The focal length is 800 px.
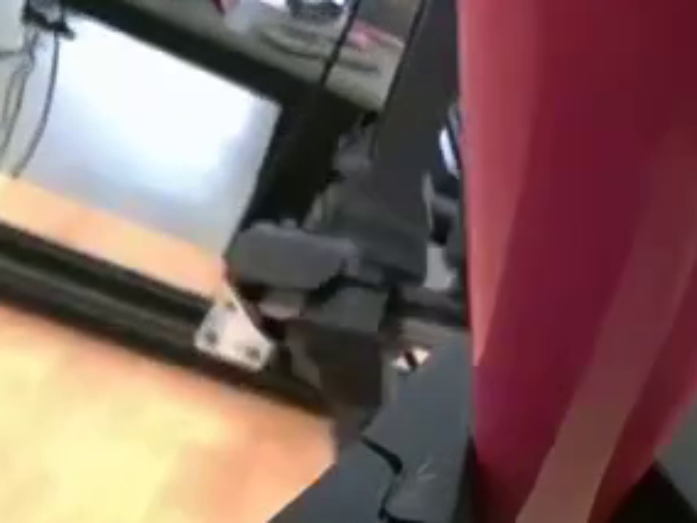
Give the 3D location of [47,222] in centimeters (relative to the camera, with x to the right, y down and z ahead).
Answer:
(-23.9, -3.3, 66.9)

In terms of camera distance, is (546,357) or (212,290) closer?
(546,357)

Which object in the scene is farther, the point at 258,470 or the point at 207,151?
the point at 207,151

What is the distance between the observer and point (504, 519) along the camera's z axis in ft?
0.260

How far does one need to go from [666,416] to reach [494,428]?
0.015m

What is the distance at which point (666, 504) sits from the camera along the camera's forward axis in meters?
0.066

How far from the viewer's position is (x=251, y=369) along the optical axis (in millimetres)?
576

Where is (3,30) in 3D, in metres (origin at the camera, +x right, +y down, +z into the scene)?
(-1.590, -1.080, 3.855)

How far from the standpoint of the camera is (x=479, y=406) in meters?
0.072

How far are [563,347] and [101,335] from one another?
21.55 inches

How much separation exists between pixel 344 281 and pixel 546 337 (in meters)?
0.166

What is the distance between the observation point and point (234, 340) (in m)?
0.588

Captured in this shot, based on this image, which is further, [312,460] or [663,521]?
[312,460]

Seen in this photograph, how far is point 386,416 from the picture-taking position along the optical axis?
3.22 inches

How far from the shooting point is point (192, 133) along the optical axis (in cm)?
335.1

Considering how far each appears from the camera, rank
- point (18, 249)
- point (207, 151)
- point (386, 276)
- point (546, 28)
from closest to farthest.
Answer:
point (546, 28) → point (386, 276) → point (18, 249) → point (207, 151)

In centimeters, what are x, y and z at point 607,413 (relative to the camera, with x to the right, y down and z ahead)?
(2.1, 1.2, 6.3)

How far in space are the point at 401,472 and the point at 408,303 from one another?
6.30 inches

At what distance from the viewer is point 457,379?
3.58 inches

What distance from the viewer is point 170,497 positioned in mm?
465

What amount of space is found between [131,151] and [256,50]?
2217mm

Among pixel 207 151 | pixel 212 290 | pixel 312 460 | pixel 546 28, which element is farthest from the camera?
pixel 207 151

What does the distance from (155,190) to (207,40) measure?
1940 millimetres
